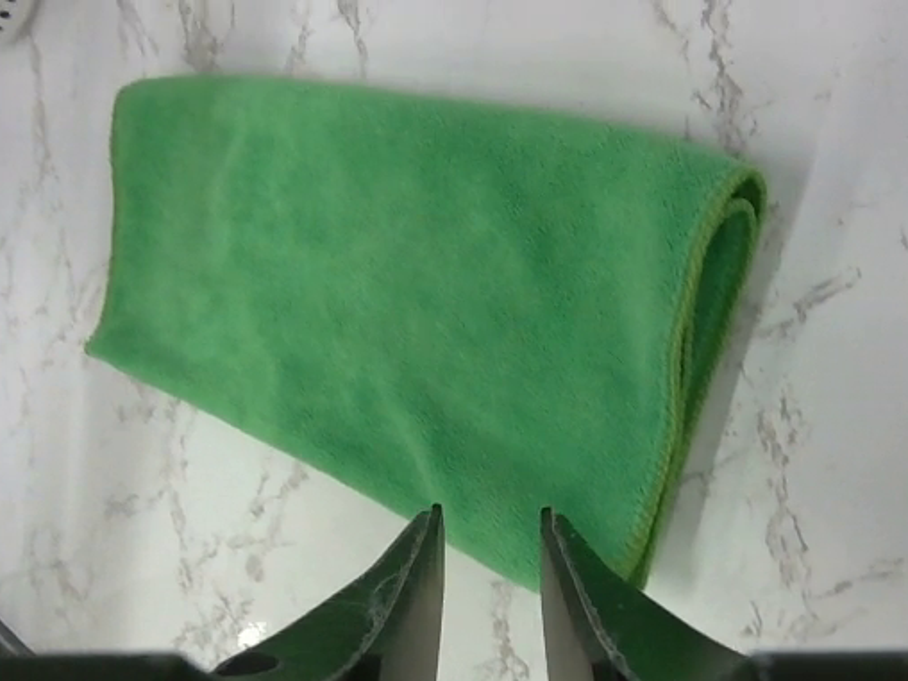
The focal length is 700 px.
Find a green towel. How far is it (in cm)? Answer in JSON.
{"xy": [460, 302], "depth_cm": 24.4}
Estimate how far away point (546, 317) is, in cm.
22.5
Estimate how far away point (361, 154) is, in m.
0.259
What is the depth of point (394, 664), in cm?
8.0
